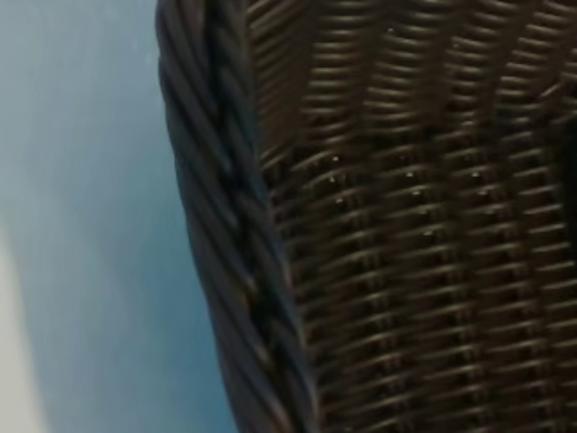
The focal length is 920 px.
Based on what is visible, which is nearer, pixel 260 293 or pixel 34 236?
pixel 260 293

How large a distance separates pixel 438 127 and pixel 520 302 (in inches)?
2.10

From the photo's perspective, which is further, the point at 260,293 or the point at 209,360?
the point at 209,360

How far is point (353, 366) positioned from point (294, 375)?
0.281 feet

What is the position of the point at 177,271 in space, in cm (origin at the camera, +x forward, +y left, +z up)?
(25.2, 3.0, -1.5)

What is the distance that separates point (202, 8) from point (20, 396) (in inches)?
5.08

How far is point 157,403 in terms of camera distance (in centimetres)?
25.1

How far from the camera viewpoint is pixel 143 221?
250 millimetres

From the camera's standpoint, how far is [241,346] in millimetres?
154

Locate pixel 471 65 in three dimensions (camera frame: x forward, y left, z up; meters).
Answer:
(0.232, -0.047, 0.039)

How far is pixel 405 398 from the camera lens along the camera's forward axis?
240mm

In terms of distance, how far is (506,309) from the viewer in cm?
25.0

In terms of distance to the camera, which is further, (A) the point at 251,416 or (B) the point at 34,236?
(B) the point at 34,236

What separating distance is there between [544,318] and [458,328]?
2.6 cm

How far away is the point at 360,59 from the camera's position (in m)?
0.219

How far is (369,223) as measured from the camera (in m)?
0.243

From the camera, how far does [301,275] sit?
0.238 meters

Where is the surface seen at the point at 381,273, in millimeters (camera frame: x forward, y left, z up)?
(242, -25, -15)

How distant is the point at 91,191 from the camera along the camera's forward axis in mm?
247

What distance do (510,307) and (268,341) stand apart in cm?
11.6

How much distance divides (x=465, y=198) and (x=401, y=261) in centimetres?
2.6
